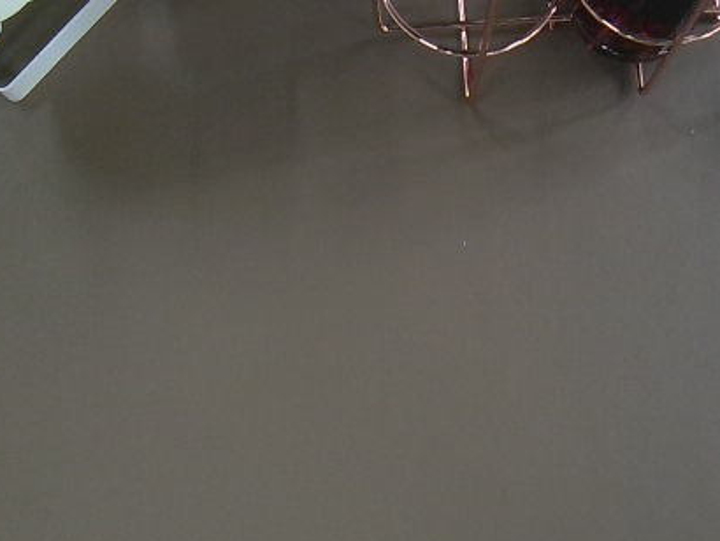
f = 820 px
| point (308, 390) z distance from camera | 404 mm |
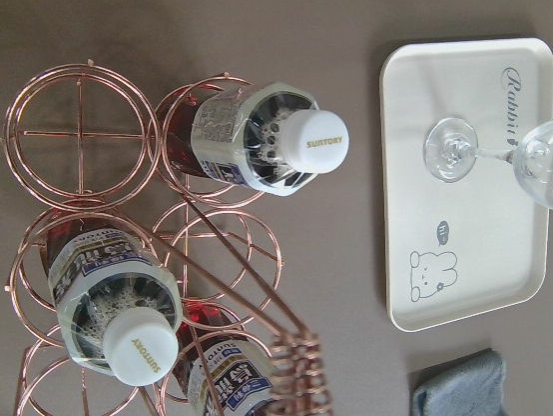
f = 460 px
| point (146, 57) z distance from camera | 382 mm |
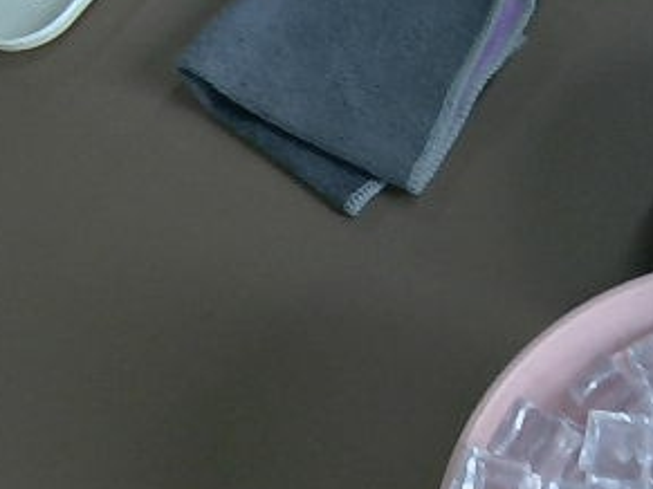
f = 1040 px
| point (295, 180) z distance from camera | 472 mm |
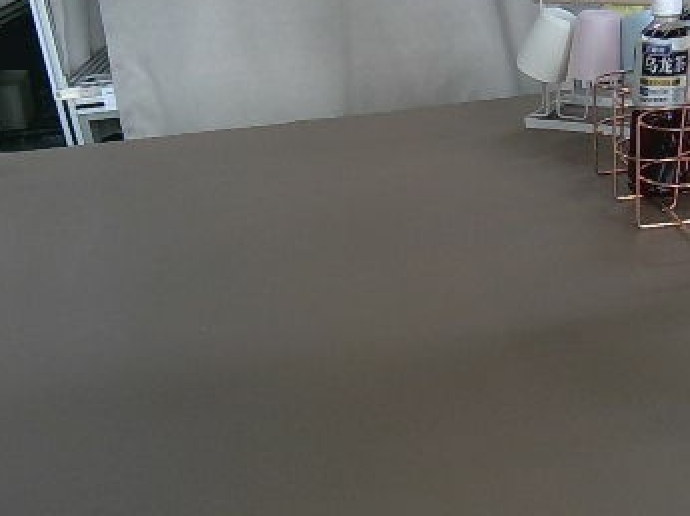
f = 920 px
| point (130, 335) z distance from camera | 860 mm |
